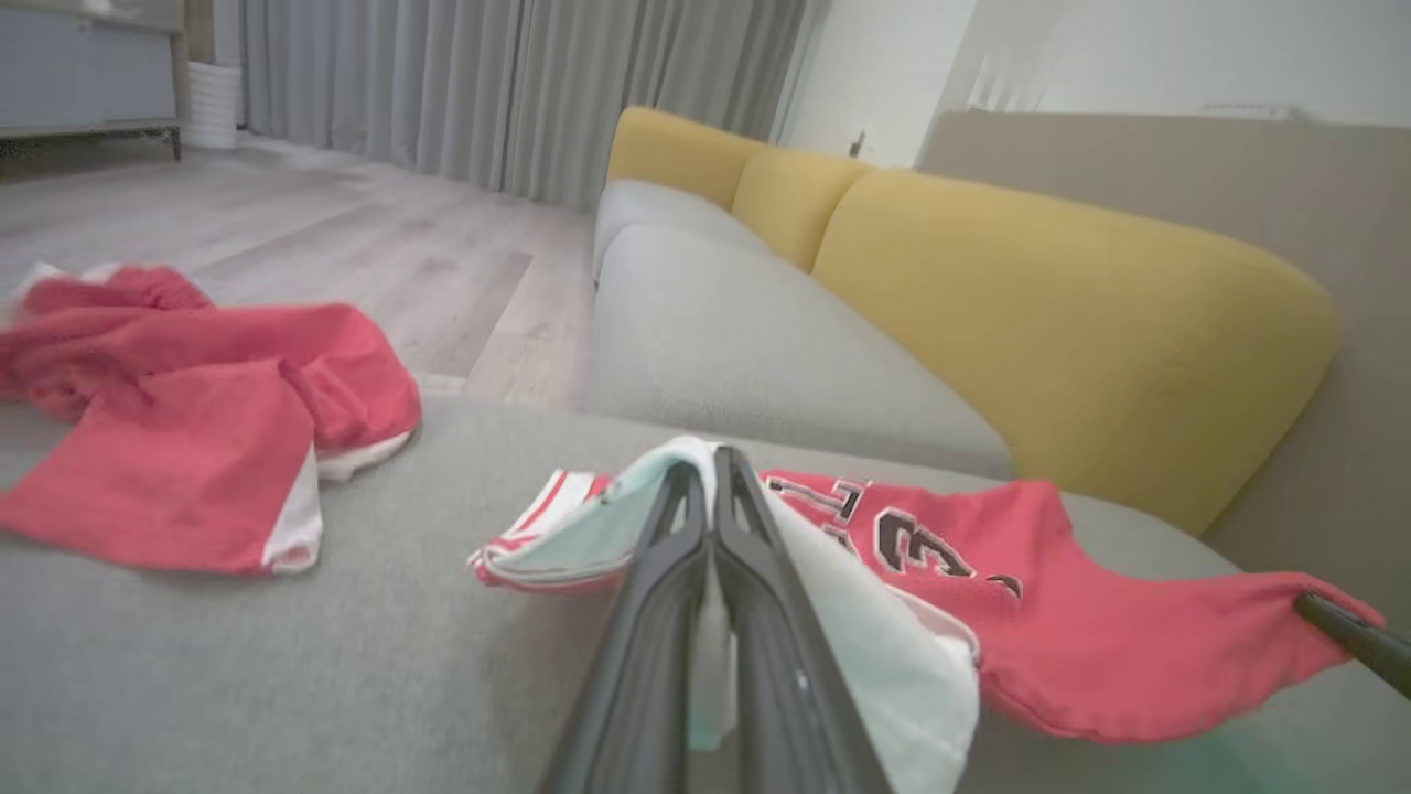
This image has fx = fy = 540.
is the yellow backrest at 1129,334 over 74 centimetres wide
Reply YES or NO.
NO

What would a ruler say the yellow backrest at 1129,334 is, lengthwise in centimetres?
110.2 centimetres

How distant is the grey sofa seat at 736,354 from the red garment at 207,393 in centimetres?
53.5 centimetres

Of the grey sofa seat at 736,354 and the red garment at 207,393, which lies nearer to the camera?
the red garment

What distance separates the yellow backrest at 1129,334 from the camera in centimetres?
67.4 centimetres

